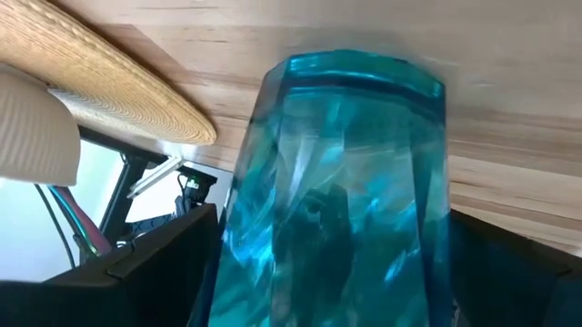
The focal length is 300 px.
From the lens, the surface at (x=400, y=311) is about 6.9cm away.
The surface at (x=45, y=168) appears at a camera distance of 18.8cm.
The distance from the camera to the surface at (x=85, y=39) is 10.0cm.
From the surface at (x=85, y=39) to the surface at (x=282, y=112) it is 7.7cm.
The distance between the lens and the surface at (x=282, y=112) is 7.9cm.
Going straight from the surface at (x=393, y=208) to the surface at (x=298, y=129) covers 3.1cm.
